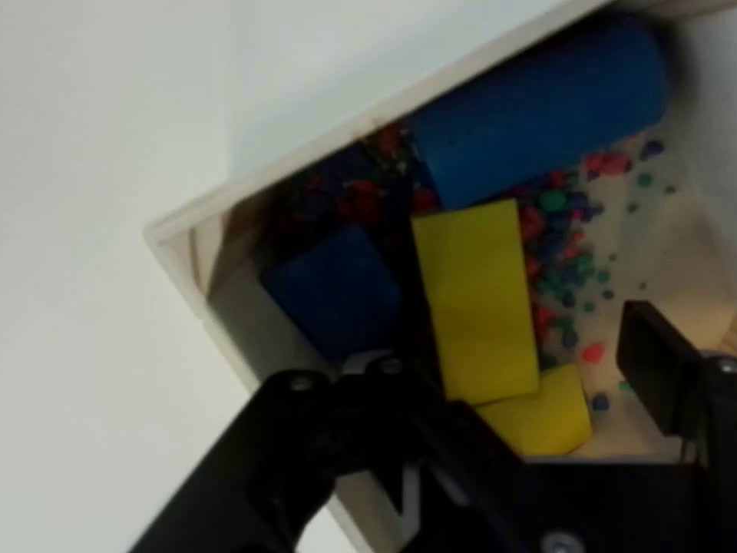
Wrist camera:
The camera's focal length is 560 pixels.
Q: Along the viewing direction, how far away is the spot at pixel x=55, y=322?
A: 7.4 inches.
Q: Along the viewing direction, how far away is the spot at pixel x=155, y=390?
A: 7.6 inches.
Q: Along the viewing direction, how far away is the spot at pixel x=326, y=178?
A: 6.5 inches.
